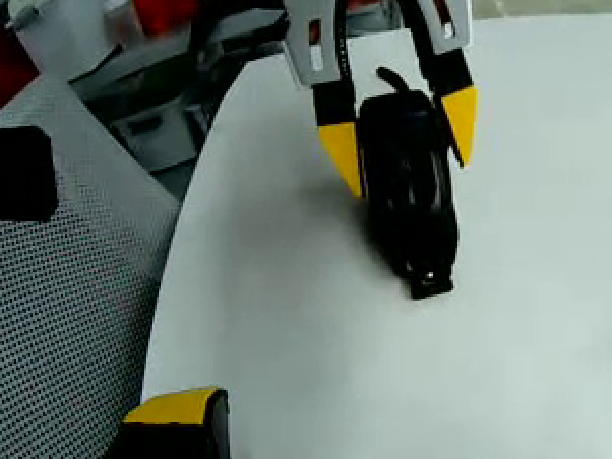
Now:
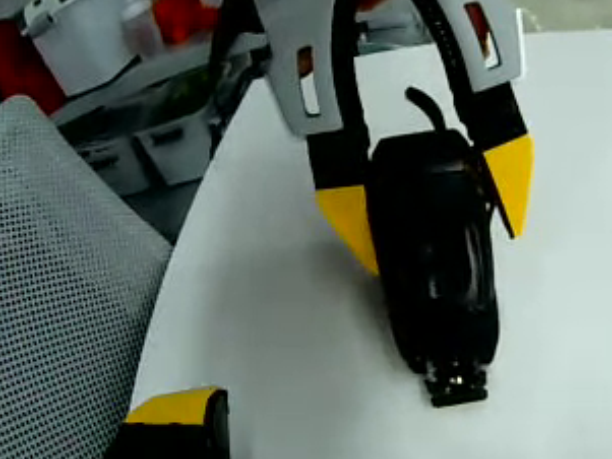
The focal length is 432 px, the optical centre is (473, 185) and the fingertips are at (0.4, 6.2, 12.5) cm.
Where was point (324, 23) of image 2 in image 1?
[330, 2]
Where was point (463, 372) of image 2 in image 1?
[434, 269]
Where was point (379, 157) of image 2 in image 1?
[363, 111]
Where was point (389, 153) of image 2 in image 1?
[370, 108]
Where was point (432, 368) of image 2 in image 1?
[409, 265]
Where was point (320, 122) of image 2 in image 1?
[323, 75]
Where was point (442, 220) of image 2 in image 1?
[412, 144]
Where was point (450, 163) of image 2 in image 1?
[417, 111]
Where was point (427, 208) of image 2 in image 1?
[402, 139]
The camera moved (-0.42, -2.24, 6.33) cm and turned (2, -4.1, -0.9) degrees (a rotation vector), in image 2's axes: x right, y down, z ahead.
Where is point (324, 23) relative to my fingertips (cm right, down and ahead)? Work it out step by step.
In image 1: (330, 2)
Lens distortion: too large to triangulate
Depth ≈ 13.5 cm
Right of the camera ≈ -5.1 cm
Down from the camera ≈ -5.6 cm
From the fingertips = (right, down, depth) - fingertips = (-5.1, -5.6, 13.5) - (0.4, 6.2, 12.5) = (-5.5, -11.8, 1.0) cm
Would the fingertips close on that exact spot? no
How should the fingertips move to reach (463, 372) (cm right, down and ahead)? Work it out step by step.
In image 1: (434, 269)
Lens distortion: too large to triangulate
Depth ≈ 16.4 cm
Right of the camera ≈ -0.4 cm
Down from the camera ≈ 7.6 cm
From the fingertips = (right, down, depth) - fingertips = (-0.4, 7.6, 16.4) - (0.4, 6.2, 12.5) = (-0.8, 1.4, 3.9) cm
Would the fingertips close on that exact spot? no
